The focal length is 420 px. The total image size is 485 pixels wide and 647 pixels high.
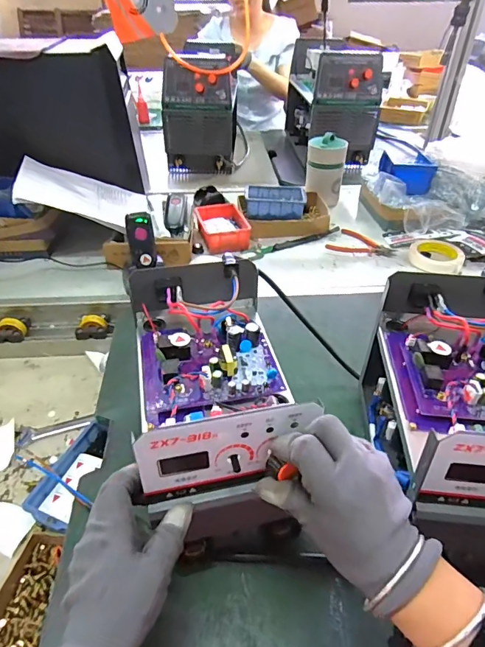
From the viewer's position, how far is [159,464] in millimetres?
321

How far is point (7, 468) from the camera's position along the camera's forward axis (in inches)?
23.38

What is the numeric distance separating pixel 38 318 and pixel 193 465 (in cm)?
58.5

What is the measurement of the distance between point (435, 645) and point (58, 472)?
0.465 meters

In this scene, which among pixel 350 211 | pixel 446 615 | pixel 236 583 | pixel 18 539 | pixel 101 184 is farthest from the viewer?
pixel 350 211

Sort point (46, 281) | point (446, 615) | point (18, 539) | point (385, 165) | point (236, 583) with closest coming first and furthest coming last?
point (446, 615), point (236, 583), point (18, 539), point (46, 281), point (385, 165)

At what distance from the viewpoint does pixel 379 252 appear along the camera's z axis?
89.9cm

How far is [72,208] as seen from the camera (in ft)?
2.650

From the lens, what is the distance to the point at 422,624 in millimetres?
255

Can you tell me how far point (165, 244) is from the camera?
835 millimetres

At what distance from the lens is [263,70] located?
5.298 feet

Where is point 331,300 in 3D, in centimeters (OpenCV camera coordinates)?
(16.6, -4.3, 77.6)

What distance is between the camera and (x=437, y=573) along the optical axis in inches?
10.56

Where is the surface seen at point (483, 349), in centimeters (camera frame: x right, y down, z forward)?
(25.2, 2.7, 43.4)

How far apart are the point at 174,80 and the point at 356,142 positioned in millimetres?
554

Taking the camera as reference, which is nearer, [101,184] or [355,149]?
[101,184]

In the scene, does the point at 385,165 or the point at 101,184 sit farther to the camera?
the point at 385,165

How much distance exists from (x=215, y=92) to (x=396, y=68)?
1.458 m

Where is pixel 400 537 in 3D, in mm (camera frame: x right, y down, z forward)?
(104, 140, 272)

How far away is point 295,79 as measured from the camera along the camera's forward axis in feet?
4.849

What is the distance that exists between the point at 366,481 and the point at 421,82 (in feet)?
7.791

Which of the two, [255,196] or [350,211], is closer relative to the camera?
[255,196]

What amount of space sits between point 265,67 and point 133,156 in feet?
3.202
